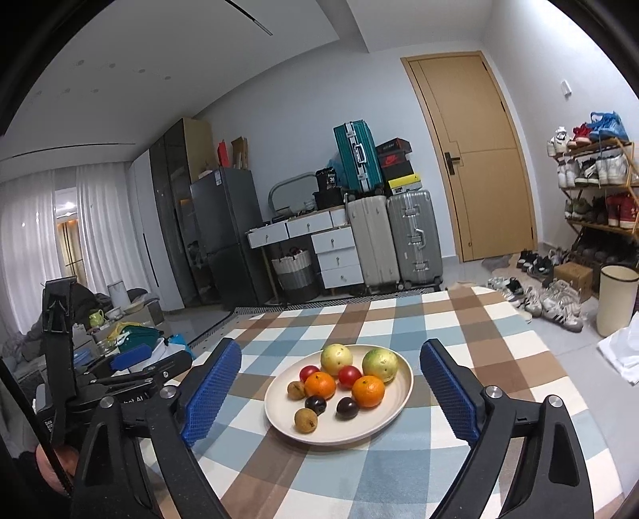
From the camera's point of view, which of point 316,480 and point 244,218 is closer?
point 316,480

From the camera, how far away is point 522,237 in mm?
2143

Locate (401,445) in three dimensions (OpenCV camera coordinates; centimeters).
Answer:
(7.0, 17.1, 19.7)

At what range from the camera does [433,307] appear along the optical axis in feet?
1.64

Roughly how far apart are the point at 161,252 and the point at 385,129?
3249mm

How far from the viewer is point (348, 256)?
2.09 m

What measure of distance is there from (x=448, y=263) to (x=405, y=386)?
2.47 m

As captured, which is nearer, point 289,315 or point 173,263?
point 289,315

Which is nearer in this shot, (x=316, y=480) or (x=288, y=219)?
(x=316, y=480)

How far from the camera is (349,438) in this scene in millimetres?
204

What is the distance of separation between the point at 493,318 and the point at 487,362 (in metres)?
0.14

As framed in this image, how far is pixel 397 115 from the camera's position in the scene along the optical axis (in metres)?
2.13

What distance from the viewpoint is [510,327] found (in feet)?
1.08

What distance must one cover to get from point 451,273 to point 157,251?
3703 mm

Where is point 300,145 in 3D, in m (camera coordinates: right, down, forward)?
(-0.354, -1.464, 2.456)

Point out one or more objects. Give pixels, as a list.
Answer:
- cream plate (383, 419)

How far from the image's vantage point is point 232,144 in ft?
8.39

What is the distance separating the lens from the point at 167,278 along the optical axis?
2.94 meters
